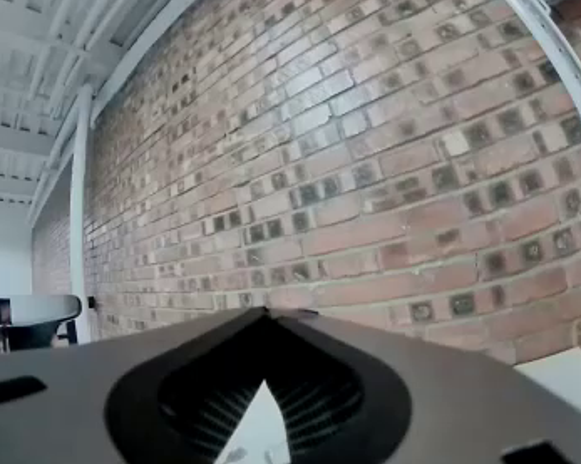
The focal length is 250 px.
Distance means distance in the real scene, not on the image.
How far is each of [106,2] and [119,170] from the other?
42.93 inches

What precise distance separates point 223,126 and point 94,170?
57.66 inches

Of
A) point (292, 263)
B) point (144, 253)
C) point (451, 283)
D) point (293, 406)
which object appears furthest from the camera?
point (144, 253)

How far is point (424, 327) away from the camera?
0.490 metres

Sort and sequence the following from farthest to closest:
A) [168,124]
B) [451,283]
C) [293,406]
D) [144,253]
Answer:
1. [144,253]
2. [168,124]
3. [451,283]
4. [293,406]

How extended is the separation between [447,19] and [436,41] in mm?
68

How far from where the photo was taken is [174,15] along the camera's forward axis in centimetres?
96.7

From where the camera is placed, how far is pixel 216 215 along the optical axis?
79.1cm

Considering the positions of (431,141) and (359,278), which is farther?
(359,278)

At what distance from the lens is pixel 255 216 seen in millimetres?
708

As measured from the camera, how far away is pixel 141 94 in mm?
1127

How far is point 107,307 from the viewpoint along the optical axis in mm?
1344

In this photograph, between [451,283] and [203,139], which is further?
[203,139]

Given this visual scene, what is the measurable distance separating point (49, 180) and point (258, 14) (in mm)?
3810

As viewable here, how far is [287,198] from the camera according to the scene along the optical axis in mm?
651

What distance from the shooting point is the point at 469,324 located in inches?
17.52

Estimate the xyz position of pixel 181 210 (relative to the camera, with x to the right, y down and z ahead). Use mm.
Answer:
(-406, -73, 892)

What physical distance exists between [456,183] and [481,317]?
263 mm

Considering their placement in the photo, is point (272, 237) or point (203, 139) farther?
point (203, 139)

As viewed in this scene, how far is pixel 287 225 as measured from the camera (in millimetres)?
654

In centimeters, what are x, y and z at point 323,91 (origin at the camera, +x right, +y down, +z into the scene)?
(9.2, -35.5, 58.0)

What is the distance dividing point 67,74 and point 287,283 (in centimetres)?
234.3

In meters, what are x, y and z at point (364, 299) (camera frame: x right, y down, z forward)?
(0.161, 0.149, 0.556)
